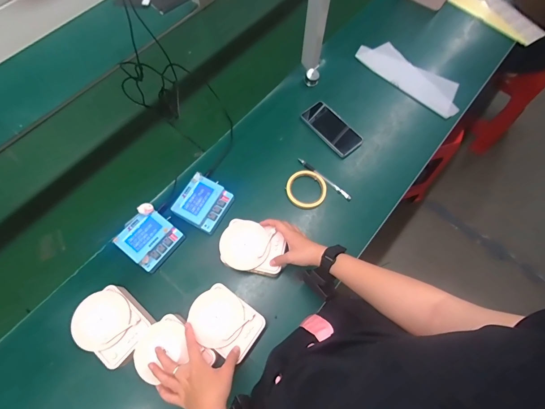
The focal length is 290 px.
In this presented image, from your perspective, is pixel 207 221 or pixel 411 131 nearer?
pixel 207 221

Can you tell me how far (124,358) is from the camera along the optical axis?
51.6 centimetres

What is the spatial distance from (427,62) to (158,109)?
2.913ft

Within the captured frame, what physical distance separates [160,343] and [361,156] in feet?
1.985

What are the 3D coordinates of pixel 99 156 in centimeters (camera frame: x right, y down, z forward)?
(-43.9, -12.2, 72.8)

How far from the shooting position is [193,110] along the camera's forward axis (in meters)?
0.753

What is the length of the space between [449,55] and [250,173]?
30.85 inches

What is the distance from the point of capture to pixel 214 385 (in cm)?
44.7

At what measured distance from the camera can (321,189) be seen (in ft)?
2.264

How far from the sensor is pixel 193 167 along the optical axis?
0.683 m

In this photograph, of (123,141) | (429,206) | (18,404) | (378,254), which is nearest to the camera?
(18,404)

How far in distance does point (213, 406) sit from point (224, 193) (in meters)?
0.392

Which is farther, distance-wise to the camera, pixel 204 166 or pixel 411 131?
pixel 411 131

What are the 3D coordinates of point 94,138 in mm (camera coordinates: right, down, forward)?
(-546, -203, 882)

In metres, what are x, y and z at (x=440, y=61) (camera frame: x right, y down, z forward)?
(0.558, -0.474, 0.954)

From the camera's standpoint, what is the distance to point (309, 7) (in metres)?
0.684

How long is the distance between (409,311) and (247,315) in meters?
0.283

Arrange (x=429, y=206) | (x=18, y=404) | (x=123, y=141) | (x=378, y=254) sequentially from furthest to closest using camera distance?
(x=378, y=254), (x=429, y=206), (x=123, y=141), (x=18, y=404)

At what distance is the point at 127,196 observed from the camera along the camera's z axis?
28.59 inches

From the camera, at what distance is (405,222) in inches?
60.49

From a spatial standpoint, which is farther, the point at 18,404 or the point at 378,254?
the point at 378,254

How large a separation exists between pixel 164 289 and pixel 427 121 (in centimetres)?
76.9

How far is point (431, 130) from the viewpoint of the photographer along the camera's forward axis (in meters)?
0.755
